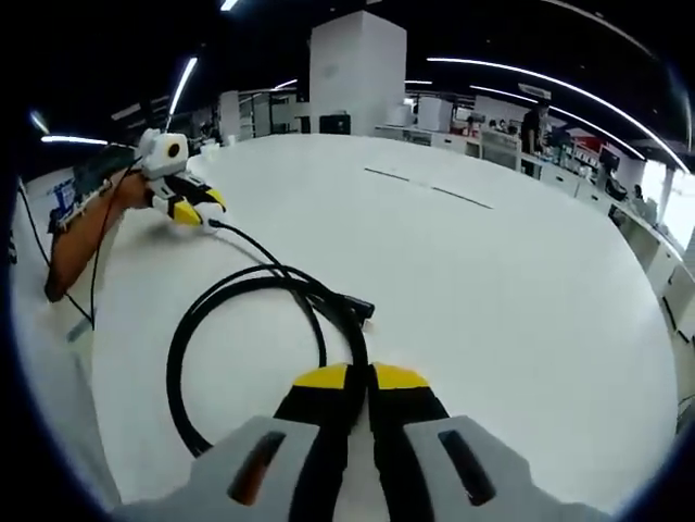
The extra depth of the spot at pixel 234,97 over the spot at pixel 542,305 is 465 cm.
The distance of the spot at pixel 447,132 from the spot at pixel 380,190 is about 242 cm.
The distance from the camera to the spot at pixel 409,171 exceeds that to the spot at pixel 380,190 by 13 cm.
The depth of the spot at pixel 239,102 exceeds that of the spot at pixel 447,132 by 291 cm.
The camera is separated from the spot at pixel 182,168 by 27 cm.
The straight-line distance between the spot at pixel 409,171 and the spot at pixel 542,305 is 44 cm.
